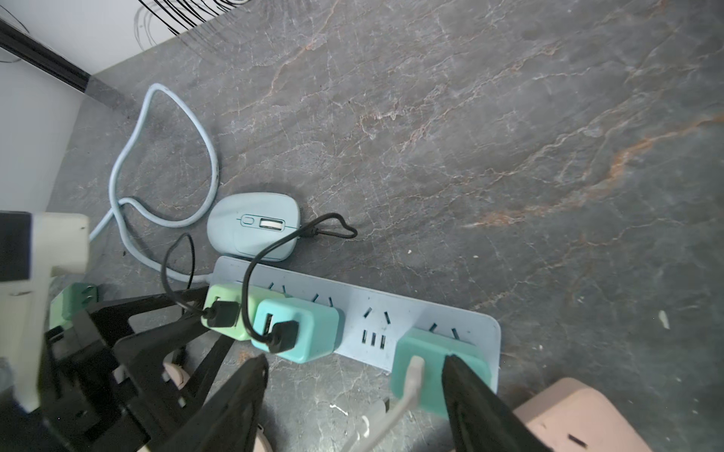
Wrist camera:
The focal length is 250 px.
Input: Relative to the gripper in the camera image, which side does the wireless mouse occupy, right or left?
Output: left
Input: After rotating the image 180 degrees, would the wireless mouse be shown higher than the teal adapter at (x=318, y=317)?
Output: no
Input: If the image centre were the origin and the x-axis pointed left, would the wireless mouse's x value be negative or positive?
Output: positive
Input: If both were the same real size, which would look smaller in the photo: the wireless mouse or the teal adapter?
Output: the wireless mouse
